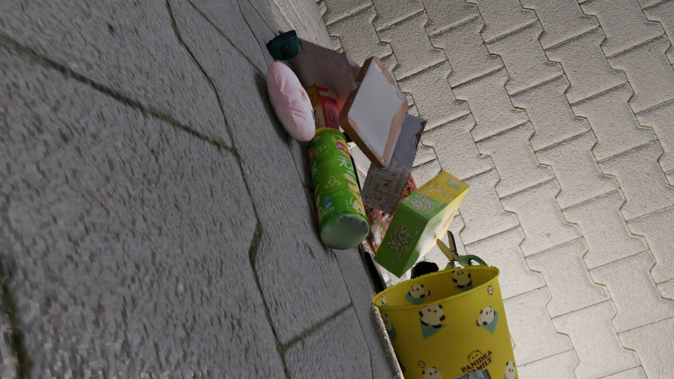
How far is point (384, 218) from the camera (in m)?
1.039
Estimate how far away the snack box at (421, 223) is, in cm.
99.8
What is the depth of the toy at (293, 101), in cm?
72.6
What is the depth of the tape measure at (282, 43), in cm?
85.8
